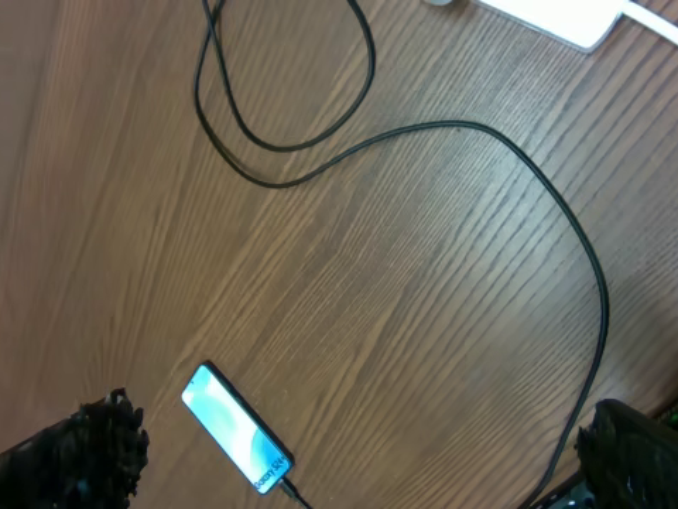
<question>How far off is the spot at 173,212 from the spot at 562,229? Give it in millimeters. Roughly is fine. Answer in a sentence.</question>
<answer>From the spot at 562,229 to the spot at 173,212 it is 412 mm.</answer>
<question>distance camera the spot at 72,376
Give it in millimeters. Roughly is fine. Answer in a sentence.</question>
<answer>The depth of the spot at 72,376 is 709 mm.</answer>
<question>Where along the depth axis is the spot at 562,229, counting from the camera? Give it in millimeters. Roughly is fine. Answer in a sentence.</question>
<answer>The distance between the lens and the spot at 562,229 is 334 mm.</answer>
